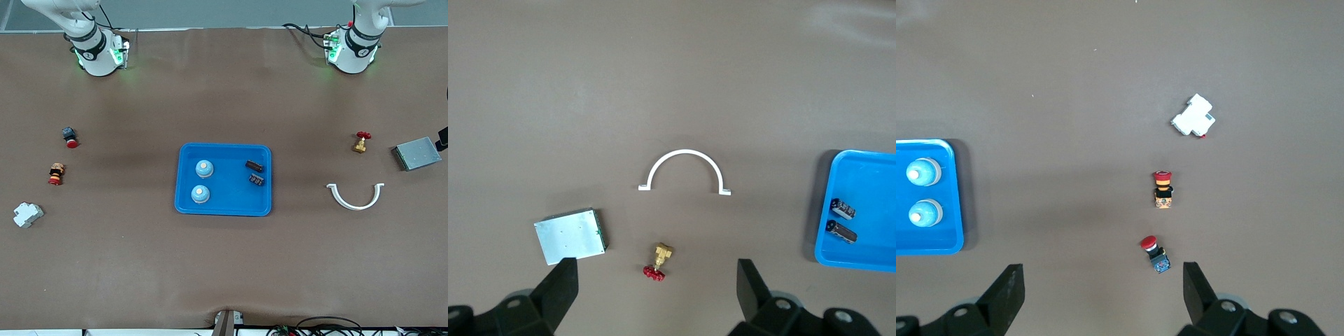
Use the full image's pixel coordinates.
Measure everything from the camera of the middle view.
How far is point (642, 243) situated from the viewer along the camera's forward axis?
2.032ft

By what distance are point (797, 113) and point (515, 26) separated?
2.009ft

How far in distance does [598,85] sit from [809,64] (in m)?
0.45

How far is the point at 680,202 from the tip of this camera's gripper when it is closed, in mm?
443

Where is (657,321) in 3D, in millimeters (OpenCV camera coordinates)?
(-40, 362, 648)

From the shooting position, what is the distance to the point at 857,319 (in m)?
0.09

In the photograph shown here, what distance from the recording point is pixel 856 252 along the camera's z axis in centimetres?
62.9

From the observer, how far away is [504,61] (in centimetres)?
55.6

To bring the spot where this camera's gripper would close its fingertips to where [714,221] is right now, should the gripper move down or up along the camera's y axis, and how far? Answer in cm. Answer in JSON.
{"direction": "down", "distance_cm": 5.0}

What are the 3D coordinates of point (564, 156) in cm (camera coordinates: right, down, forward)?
(-23.8, -3.0, 58.7)

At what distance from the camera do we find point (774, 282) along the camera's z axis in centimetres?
63.9

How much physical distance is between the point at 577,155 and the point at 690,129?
25.2 cm

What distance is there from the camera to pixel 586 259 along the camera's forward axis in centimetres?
62.2

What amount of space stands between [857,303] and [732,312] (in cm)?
30.4

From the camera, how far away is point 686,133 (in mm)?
585

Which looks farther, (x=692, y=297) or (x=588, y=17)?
(x=692, y=297)

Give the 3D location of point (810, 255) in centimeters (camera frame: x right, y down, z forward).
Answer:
(32.0, 19.7, 63.2)

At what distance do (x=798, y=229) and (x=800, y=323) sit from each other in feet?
1.91

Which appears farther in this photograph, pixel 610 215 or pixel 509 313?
pixel 610 215

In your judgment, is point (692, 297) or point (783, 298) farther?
point (692, 297)

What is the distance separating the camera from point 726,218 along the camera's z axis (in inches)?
24.17

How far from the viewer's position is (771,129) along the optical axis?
58.7 cm

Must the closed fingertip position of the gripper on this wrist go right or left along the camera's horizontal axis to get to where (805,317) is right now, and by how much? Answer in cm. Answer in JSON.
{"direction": "right", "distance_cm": 6.0}

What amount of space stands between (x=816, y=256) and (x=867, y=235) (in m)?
0.14

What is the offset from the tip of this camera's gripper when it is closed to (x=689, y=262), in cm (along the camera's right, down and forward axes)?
(4.5, 14.9, 46.3)
